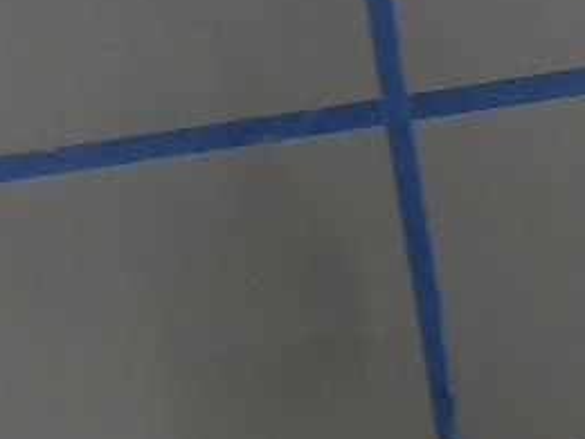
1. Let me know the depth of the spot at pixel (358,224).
The spot at pixel (358,224) sits about 15.5in away.
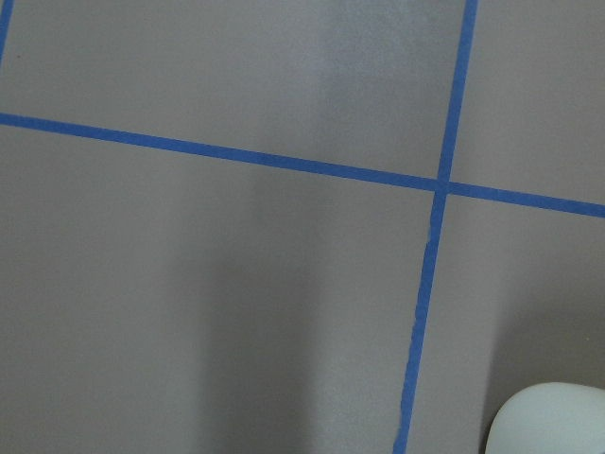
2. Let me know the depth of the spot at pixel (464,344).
The spot at pixel (464,344) sits about 13.7in away.
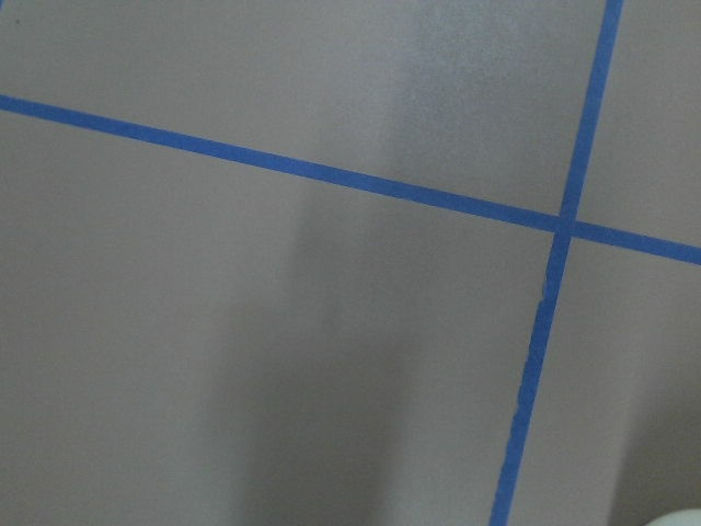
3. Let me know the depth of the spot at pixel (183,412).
The spot at pixel (183,412) sits about 12.2in away.
